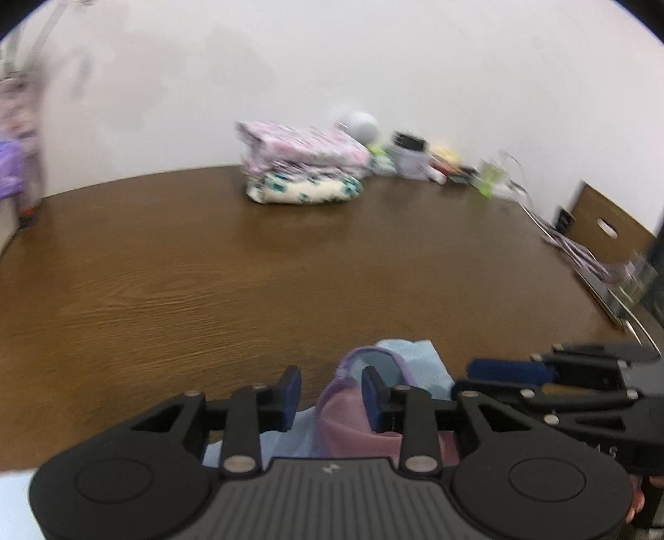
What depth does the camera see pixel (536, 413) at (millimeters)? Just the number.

125

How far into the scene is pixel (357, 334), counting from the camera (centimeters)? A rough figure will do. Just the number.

26

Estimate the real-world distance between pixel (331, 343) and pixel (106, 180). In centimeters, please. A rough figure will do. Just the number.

53

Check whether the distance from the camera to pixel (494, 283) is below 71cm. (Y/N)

Y.

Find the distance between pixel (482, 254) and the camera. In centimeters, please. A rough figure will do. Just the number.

43

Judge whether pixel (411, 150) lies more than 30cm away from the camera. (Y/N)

Y.

